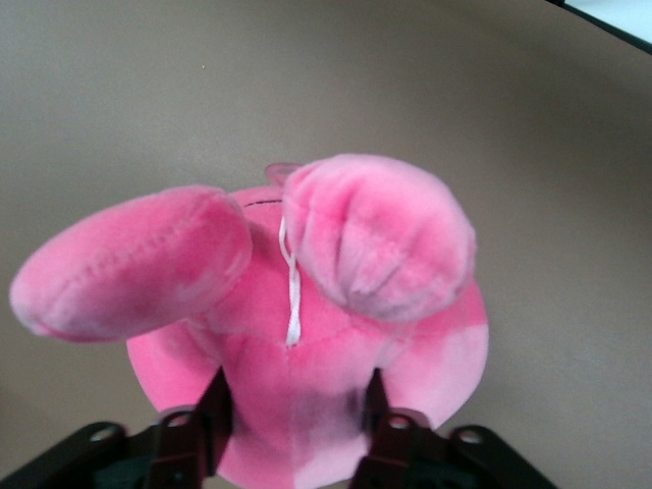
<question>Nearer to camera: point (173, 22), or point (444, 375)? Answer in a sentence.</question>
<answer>Point (444, 375) is closer.</answer>
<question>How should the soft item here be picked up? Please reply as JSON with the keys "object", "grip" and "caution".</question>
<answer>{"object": "pink plush toy", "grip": "close gently around the body", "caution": "avoid pulling on the white string loop"}</answer>
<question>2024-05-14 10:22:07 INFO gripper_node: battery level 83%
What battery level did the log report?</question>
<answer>The log reported a battery level of 83%.</answer>
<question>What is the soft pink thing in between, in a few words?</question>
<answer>Two black gripper fingers</answer>
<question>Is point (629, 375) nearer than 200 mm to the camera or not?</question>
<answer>Nope</answer>
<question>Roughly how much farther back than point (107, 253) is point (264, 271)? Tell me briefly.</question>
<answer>by 41 mm</answer>
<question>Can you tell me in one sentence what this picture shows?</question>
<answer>A pink plush toy with a white string loop sits between two black gripper fingers in front of a plain grey-beige surface.</answer>
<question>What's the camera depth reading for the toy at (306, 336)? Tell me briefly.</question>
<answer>146 mm, roughly.</answer>
